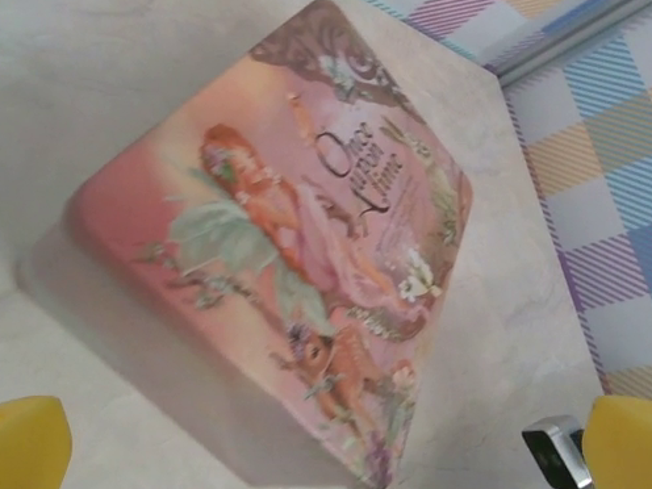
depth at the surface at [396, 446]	0.24m
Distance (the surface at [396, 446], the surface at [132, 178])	0.17m
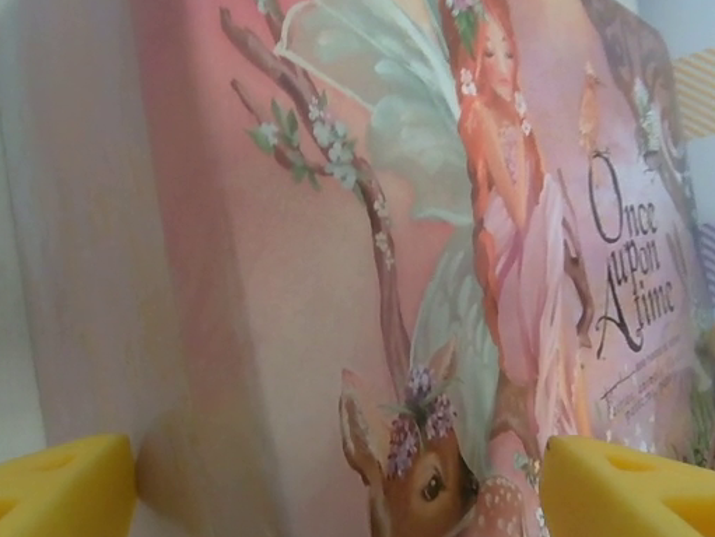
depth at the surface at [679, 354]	0.19m
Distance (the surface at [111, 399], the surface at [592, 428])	0.11m
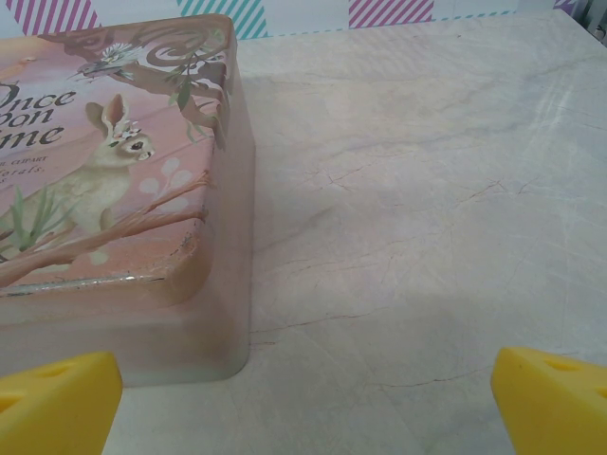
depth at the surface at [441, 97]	0.29m
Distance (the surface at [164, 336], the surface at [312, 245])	0.10m
